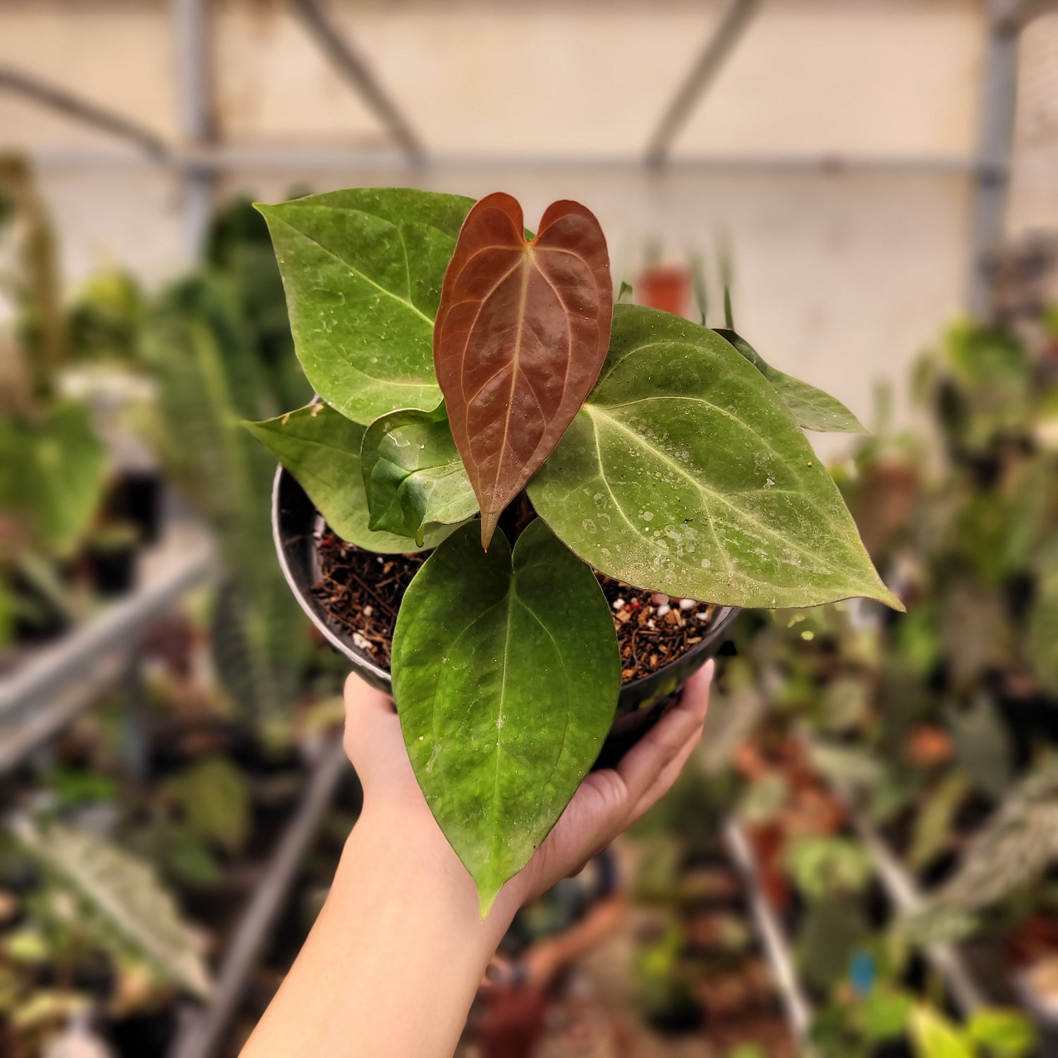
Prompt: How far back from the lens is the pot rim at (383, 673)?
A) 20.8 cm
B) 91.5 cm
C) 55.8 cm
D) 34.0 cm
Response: D)

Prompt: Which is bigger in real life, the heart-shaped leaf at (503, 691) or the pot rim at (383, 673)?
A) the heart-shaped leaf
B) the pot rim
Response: B)

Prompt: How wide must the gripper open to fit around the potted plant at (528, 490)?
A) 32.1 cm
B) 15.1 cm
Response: B)

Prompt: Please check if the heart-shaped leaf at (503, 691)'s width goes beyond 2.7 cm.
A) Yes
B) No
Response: A)

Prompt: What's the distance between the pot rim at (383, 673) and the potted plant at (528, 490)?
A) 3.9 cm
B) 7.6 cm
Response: B)

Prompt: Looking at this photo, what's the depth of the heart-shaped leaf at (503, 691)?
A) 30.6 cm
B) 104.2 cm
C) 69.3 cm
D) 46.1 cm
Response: A)

